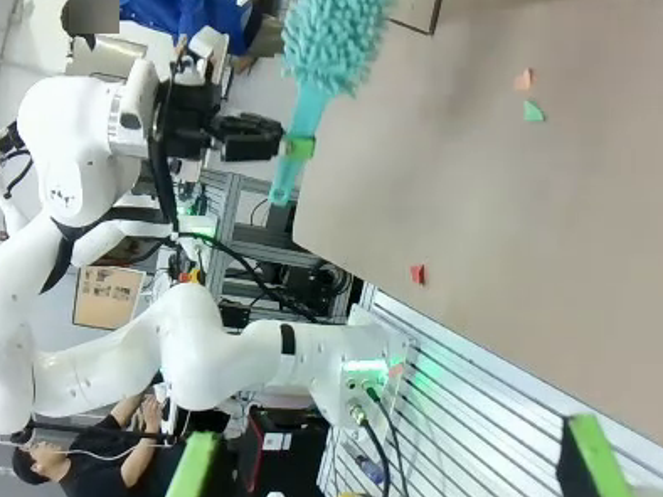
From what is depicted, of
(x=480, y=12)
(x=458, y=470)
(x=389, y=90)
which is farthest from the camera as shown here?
(x=389, y=90)

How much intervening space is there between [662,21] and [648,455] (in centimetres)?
39.8

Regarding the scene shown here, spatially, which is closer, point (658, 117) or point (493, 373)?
point (658, 117)

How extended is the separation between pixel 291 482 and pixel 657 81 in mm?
2170

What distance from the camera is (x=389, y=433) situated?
100.5cm

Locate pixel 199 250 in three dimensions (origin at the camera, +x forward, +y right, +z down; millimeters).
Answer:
(2483, -552, 5)

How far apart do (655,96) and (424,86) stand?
401mm

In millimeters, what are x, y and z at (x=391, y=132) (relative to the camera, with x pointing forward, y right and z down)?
(887, 88, -174)

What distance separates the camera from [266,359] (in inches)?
38.50

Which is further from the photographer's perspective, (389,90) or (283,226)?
(283,226)

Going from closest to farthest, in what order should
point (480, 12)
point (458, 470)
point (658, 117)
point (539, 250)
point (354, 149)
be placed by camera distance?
point (658, 117), point (539, 250), point (480, 12), point (458, 470), point (354, 149)

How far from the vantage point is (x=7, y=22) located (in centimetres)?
520.8

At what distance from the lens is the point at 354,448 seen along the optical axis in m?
1.11

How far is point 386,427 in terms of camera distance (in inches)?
39.76

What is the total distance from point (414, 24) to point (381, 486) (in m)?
0.77

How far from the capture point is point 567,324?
1.691 ft

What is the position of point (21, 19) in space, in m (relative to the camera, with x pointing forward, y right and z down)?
(5.264, -3.156, -2.322)

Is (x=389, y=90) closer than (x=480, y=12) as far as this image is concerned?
No

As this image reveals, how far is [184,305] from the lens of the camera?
93.0 cm

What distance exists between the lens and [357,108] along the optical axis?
1008 millimetres

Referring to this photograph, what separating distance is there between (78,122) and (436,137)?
44.4 cm

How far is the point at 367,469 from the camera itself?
1039 mm

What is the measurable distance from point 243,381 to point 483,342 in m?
0.48
